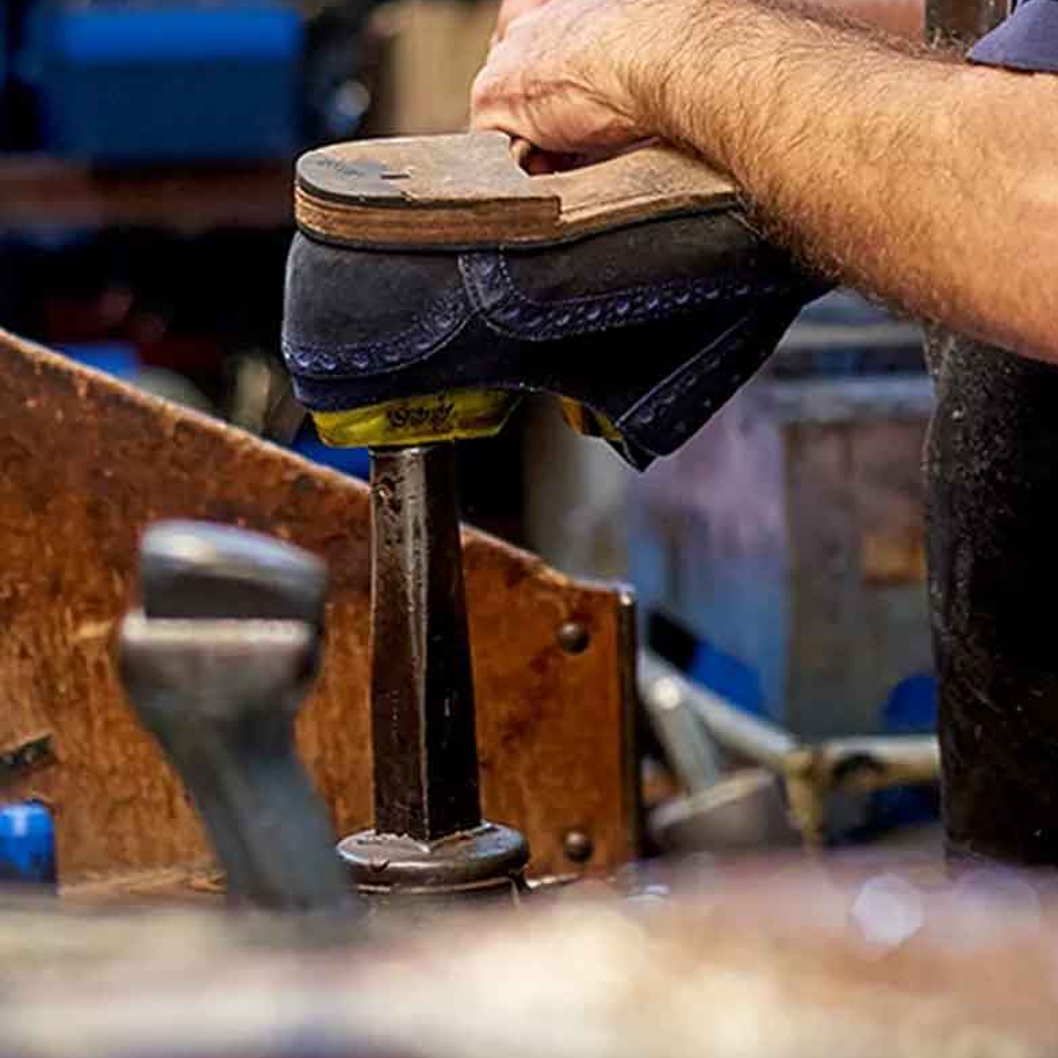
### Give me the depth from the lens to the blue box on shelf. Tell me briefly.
14.0ft from the camera.

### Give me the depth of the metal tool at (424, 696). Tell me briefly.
6.5ft from the camera.

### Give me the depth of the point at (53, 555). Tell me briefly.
7.5ft from the camera.

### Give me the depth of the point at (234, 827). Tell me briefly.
4.3ft from the camera.

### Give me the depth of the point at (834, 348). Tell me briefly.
10.9ft from the camera.

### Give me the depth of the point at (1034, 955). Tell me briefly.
4.0ft from the camera.

